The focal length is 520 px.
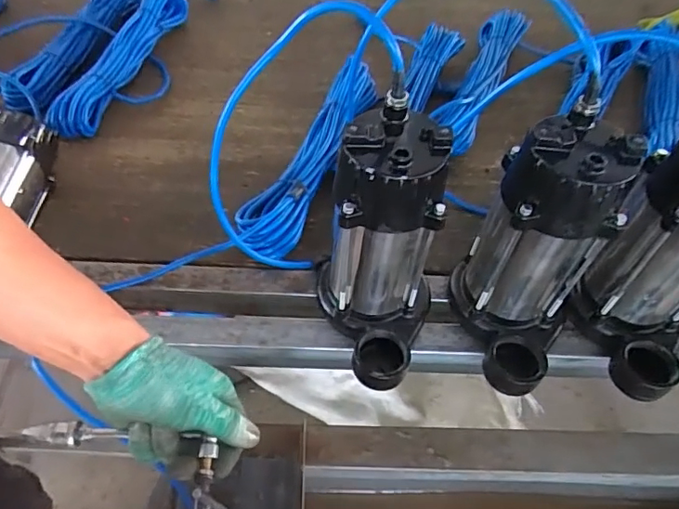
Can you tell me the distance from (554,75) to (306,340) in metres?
0.621

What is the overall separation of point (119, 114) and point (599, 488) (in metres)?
0.778

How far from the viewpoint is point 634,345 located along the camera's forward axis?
551 mm

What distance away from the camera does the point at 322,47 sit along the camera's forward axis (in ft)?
3.102

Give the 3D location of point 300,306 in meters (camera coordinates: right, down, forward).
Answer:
(-0.047, 0.061, 0.612)

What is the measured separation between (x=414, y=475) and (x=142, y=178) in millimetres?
510

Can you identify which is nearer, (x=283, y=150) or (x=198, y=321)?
(x=198, y=321)

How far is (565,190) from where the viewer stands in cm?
41.3

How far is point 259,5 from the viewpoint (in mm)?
1004

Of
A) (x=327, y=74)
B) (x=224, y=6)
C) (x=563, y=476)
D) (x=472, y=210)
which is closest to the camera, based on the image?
(x=563, y=476)

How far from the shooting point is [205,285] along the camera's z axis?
1.968ft

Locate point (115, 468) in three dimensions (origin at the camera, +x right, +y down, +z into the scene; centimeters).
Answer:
(-56.0, 53.5, 125.4)

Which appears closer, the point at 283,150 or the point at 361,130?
the point at 361,130

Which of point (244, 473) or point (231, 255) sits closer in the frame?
point (244, 473)

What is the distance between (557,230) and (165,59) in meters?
0.731

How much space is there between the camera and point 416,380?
4.126ft

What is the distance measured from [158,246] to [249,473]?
302mm

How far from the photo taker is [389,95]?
0.424 metres

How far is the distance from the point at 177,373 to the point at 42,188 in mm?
384

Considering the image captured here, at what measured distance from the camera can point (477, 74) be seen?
0.847 meters

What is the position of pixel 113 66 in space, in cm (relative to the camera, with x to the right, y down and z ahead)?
(-35.5, -29.6, 80.0)

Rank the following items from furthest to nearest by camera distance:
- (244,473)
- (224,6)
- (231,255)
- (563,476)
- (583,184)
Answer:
(224,6) → (231,255) → (563,476) → (244,473) → (583,184)

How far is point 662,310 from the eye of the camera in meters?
0.550
